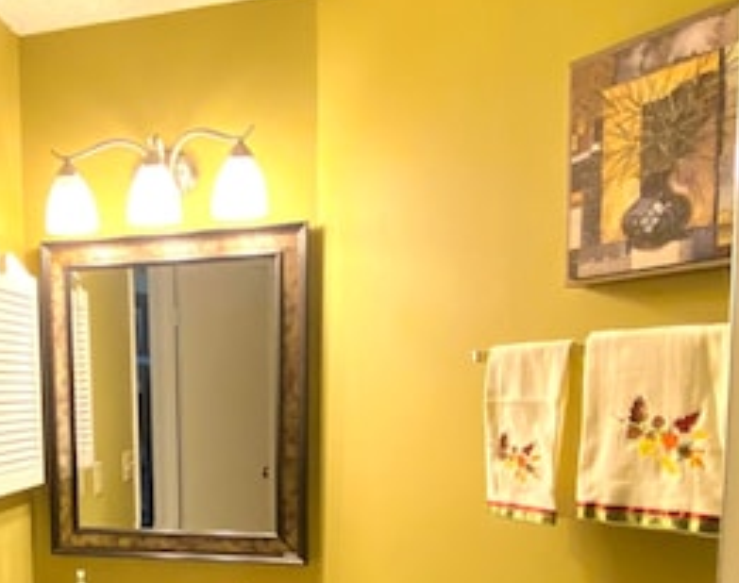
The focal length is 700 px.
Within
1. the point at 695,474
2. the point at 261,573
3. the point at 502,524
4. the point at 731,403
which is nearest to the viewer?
the point at 731,403

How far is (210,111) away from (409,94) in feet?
1.71

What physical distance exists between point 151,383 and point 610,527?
1135 mm

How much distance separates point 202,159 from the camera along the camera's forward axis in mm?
1901

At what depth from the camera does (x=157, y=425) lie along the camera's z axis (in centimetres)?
178

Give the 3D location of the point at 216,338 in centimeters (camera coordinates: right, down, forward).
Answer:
(-41, 13, 181)

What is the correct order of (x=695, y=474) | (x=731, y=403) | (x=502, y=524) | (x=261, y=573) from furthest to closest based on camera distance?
1. (x=261, y=573)
2. (x=502, y=524)
3. (x=695, y=474)
4. (x=731, y=403)

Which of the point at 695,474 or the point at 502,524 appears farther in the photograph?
the point at 502,524

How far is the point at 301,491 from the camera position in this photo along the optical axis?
1720 millimetres

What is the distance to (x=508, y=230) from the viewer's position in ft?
5.04

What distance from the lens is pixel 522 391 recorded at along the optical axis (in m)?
1.41

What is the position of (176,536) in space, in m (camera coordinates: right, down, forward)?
(-0.52, 0.66, 1.73)

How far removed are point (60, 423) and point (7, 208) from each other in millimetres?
594

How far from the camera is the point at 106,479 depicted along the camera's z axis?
5.75 ft

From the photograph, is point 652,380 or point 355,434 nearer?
point 652,380

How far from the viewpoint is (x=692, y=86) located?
1.34 m

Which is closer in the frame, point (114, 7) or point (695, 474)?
point (695, 474)

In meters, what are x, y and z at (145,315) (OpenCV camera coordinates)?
(-0.61, 0.07, 1.82)

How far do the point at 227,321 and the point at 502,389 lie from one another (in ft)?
2.42

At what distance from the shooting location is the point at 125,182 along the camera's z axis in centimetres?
189

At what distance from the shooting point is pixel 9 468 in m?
1.55

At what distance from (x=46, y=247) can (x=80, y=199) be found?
0.58 feet

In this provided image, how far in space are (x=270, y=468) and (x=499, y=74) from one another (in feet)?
3.26
